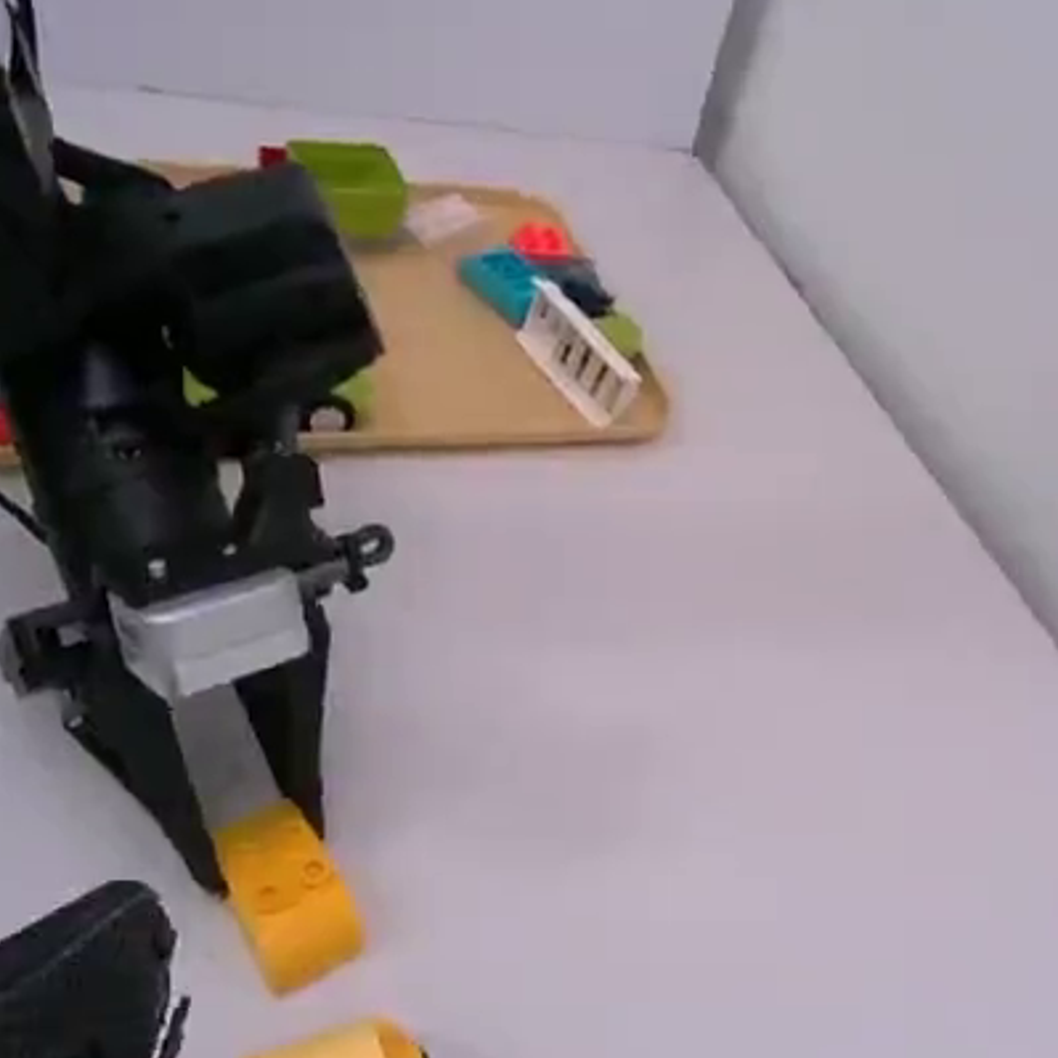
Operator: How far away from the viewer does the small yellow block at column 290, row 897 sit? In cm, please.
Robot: 33.7 centimeters
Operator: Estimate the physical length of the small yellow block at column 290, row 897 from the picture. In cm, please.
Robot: 5.7 centimeters
